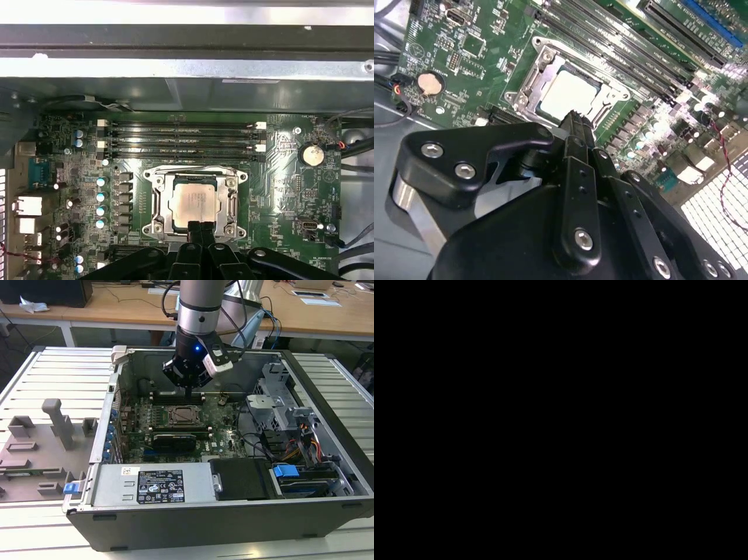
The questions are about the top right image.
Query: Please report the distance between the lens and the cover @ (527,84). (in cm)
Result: 20.5 centimeters
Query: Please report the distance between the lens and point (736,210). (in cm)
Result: 19.9 centimeters
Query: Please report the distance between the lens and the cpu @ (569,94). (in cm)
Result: 20.9 centimeters
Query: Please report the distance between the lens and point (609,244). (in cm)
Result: 7.3 centimeters
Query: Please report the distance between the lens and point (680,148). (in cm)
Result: 25.3 centimeters
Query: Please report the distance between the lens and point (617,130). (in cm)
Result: 23.7 centimeters
